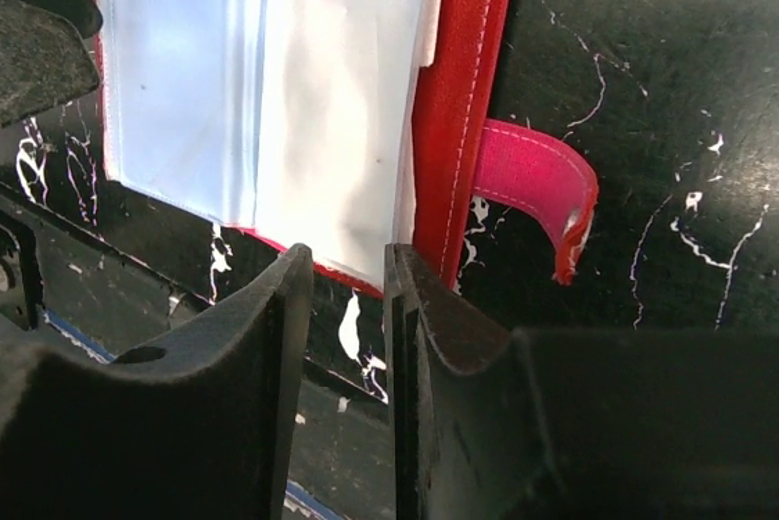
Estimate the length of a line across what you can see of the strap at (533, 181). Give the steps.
Real span ≈ 3.6 cm
Edge pixels: (485, 130), (587, 238)
Span in pixels = √((587 - 485)² + (238 - 130)²) = 149 px
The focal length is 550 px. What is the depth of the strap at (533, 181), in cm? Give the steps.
Depth = focal length · real span / span in pixels = 550 · 3.6 / 149 = 13.3 cm
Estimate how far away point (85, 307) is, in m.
0.295
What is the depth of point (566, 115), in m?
0.132
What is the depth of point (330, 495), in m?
0.227
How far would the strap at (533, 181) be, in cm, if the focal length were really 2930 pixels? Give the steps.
Depth = focal length · real span / span in pixels = 2930 · 3.6 / 149 = 70.8 cm
